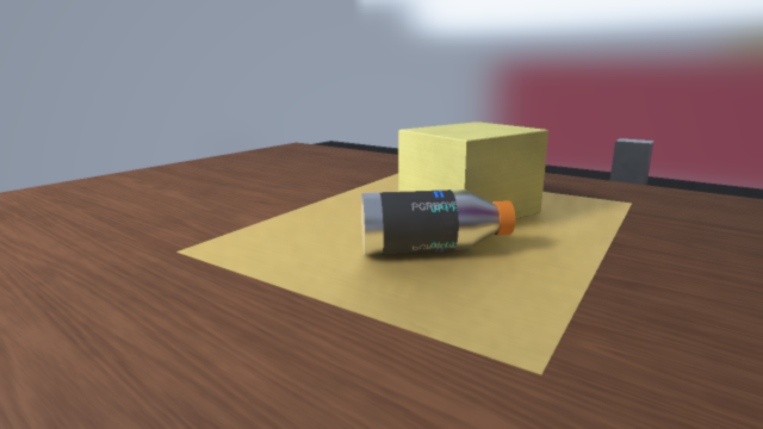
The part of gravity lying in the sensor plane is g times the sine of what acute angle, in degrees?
72
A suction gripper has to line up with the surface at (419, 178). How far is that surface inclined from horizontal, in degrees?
90
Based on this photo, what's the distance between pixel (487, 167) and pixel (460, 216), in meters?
0.09
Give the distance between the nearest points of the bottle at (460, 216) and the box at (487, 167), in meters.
0.01
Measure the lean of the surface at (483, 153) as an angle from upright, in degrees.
0
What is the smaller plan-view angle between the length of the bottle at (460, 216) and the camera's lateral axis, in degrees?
6
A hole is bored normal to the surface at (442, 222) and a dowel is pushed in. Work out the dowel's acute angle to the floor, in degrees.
16
